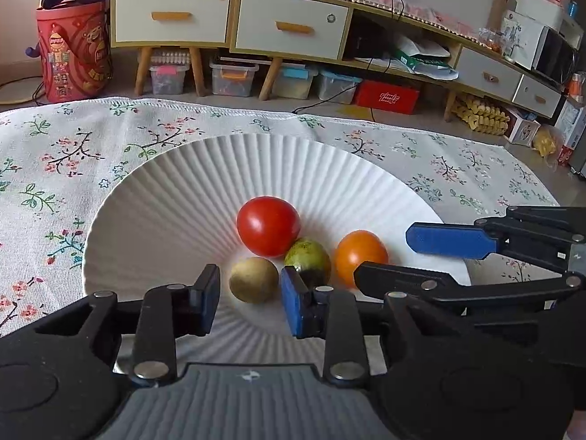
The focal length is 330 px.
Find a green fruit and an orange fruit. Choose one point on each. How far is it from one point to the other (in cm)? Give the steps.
Green fruit: at (306, 254), depth: about 17.4 cm
Orange fruit: at (360, 254), depth: about 16.9 cm
Offset across the image: about 2.9 cm
Depth offset = 17.4 - 16.9 = 0.5 cm
Distance = sqrt(offset across the image^2 + depth offset^2) = sqrt(2.9^2 + 0.5^2) = 2.9 cm
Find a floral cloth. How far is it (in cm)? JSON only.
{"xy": [7, 176], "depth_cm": 21.7}
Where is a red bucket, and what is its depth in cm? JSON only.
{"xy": [76, 47], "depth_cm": 90.2}
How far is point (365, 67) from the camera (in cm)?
108.6
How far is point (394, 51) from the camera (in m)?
1.121
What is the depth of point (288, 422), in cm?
4.6
